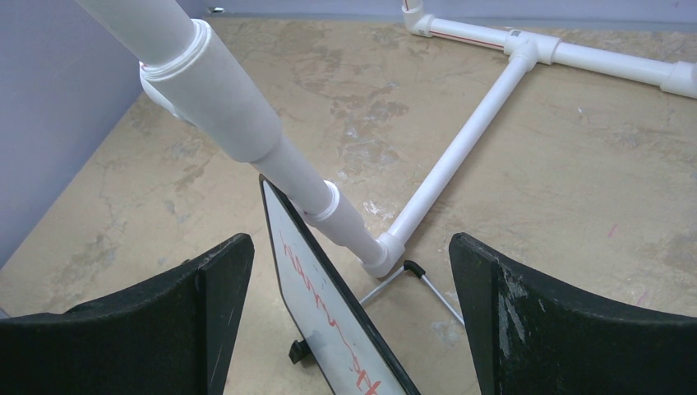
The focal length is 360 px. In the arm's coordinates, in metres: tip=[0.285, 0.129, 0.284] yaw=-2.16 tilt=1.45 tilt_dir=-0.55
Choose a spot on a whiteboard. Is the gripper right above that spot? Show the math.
Whiteboard: at (362, 368)
Where the gripper would land: (435, 377)
Error right in the image ≈ -0.025 m
Error up in the image ≈ -0.019 m (as if seen from straight overhead; perspective puts the point's pixel above the landing spot)
Image right, in the arm's axes = (cos(yaw), sin(yaw)) = (cos(-2.16), sin(-2.16)) = (-0.556, -0.831)
Image up, in the arm's axes = (-sin(yaw), cos(yaw)) = (0.831, -0.556)
Move = error right * image right + error up * image up = -0.025 * (-0.556, -0.831) + (-0.019) * (0.831, -0.556) = (-0.002, 0.031) m
New position = tip + move = (0.285, 0.129) + (-0.002, 0.031) = (0.283, 0.160) m
Length of the move = sqrt((-0.002)^2 + 0.031^2) = 0.031 m
Lined up (within 0.02 m)? 0.031 >= 0.02, so no
